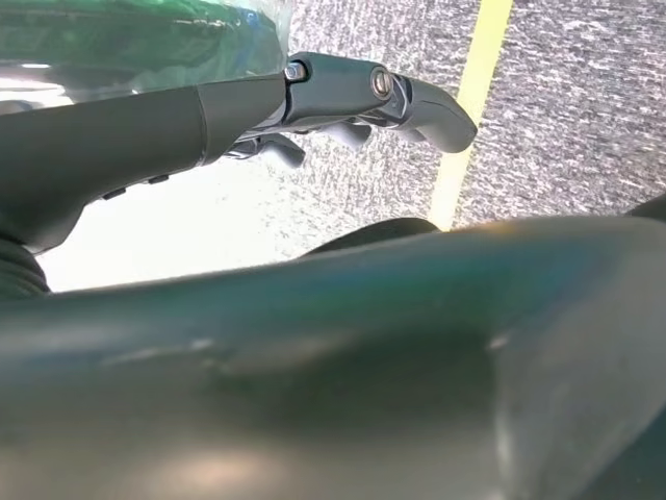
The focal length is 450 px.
Pixel (391, 175) is more remote from the camera than pixel (599, 130) by 22 cm.
Ranking pixel (583, 192) and pixel (317, 176) by depth, the farther comes out as pixel (317, 176).
The segment joining pixel (599, 130) and pixel (391, 175) has a length of 30 cm.
From the lens, pixel (460, 198) is about 64 cm away.
Measured from the camera, pixel (385, 55) is 69 cm away.
From the viewpoint of this photo, pixel (535, 194) is 56 cm away.
